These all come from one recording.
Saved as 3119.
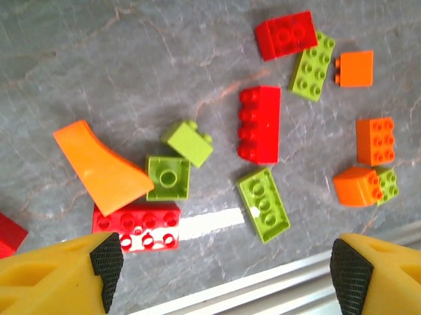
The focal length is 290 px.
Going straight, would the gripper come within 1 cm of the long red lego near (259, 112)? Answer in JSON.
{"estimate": false}
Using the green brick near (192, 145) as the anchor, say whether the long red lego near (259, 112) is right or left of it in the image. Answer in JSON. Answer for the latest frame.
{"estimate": "right"}
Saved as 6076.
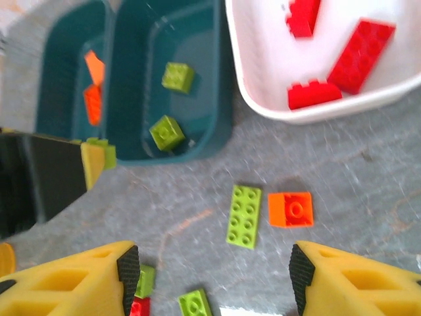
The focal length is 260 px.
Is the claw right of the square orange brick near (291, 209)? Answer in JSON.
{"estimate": false}
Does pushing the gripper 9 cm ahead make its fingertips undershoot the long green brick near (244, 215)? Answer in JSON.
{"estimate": true}
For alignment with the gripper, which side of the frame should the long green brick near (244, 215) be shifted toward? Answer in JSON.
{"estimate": "left"}
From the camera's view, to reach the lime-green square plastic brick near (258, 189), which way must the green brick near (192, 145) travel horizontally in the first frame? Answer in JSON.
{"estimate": "right"}
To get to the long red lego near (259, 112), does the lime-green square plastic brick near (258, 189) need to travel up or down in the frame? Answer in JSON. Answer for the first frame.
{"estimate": "up"}
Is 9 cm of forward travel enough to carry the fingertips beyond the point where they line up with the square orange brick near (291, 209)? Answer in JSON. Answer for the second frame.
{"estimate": false}
